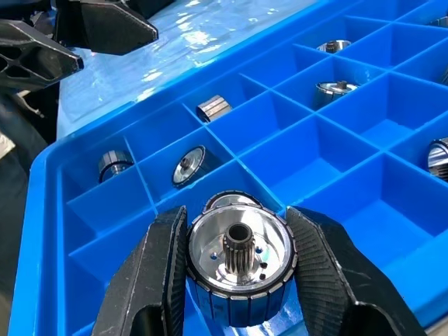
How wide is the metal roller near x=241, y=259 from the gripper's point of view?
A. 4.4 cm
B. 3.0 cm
B
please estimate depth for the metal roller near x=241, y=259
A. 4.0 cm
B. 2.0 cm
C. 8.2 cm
C
